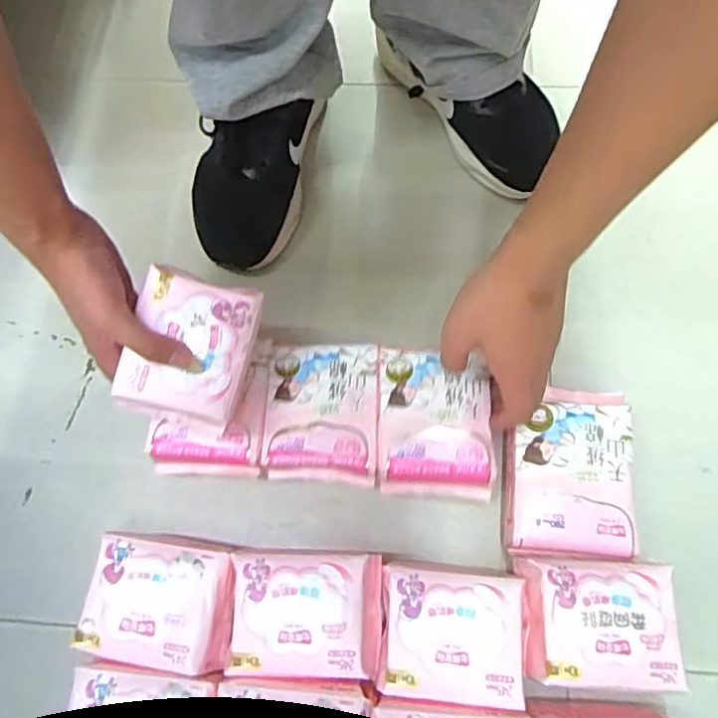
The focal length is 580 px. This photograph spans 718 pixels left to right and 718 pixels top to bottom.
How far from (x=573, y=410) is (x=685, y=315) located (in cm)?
18.0

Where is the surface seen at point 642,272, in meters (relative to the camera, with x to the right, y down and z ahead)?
(0.279, -0.085, 0.566)

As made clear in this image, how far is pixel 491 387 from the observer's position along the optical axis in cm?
49.1

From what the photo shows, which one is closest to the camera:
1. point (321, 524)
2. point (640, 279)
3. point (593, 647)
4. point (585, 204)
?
point (585, 204)

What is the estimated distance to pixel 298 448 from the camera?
0.475 metres

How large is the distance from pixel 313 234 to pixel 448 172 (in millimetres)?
164

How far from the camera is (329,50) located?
0.561 metres

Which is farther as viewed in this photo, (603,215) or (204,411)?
(204,411)

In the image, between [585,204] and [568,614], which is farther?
[568,614]

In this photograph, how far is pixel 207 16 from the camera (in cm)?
46.3

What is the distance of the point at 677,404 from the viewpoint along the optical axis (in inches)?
20.98

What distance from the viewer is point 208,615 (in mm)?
424

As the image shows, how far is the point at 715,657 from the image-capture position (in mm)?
454

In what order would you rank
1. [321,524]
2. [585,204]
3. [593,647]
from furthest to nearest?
[321,524] > [593,647] > [585,204]

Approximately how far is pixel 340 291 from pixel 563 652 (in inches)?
14.55

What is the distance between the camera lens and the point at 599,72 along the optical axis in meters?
0.293

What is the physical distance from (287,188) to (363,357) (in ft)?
0.663

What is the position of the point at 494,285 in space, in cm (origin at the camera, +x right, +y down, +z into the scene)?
(9.1, -4.9, 38.5)

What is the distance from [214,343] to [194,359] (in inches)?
0.72

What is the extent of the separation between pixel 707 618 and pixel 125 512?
0.501 metres

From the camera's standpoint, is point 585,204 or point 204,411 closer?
point 585,204

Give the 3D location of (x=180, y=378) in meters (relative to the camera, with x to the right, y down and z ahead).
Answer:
(-0.130, 0.014, 0.419)

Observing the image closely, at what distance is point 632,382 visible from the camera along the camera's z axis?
538mm
